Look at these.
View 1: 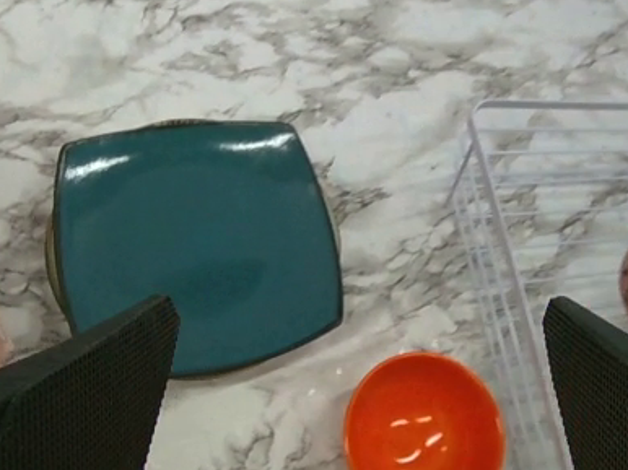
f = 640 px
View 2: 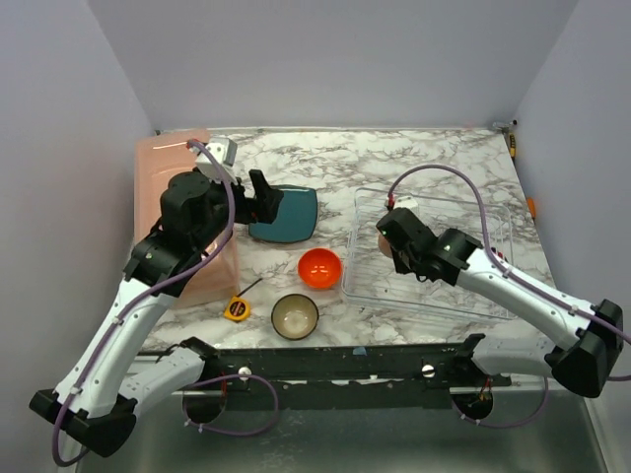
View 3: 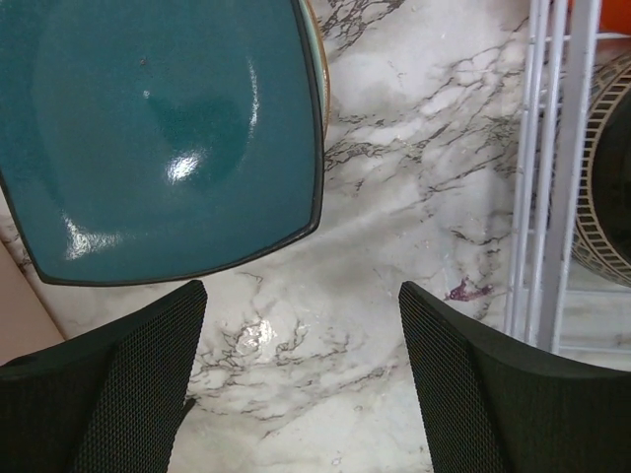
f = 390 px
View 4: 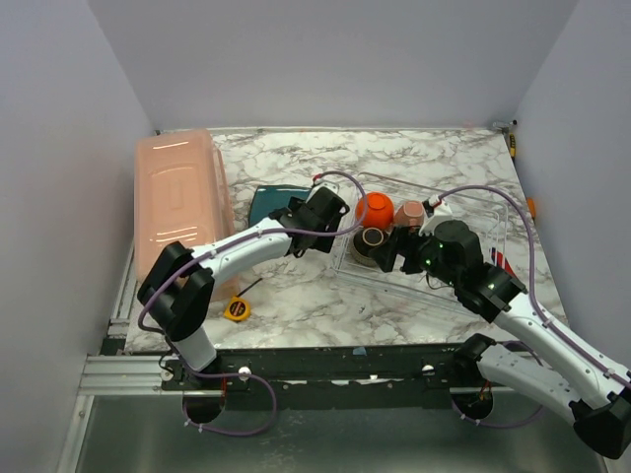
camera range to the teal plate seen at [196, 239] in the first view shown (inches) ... 18
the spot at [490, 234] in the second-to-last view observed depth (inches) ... 9
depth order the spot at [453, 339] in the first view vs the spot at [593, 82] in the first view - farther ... spot at [593, 82] in the first view
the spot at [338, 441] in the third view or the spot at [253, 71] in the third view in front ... spot at [253, 71] in the third view
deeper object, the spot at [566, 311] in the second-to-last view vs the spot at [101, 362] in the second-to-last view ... spot at [566, 311] in the second-to-last view
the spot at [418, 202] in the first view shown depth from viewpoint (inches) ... 22
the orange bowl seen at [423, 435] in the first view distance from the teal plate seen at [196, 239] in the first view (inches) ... 8
